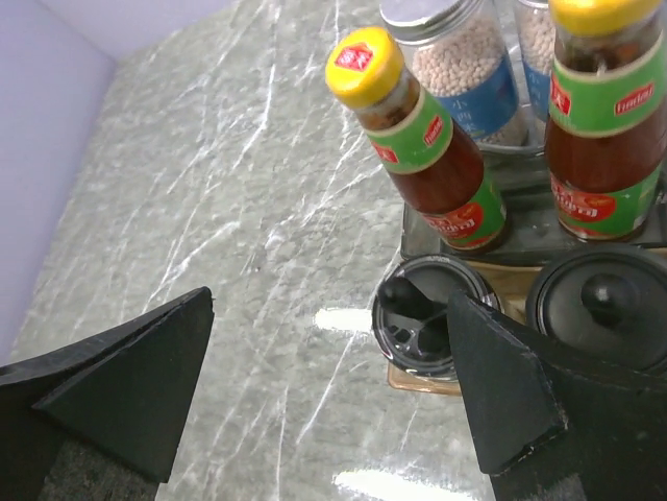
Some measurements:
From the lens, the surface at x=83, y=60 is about 31.2 in away.
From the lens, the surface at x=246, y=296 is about 16.7 in away.
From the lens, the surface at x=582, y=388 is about 2.5 in away.
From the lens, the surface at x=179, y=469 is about 15.7 in away.
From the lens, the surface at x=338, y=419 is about 12.9 in away.
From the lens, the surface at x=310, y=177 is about 17.1 in away.
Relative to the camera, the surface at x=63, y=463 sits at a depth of 2.9 in.
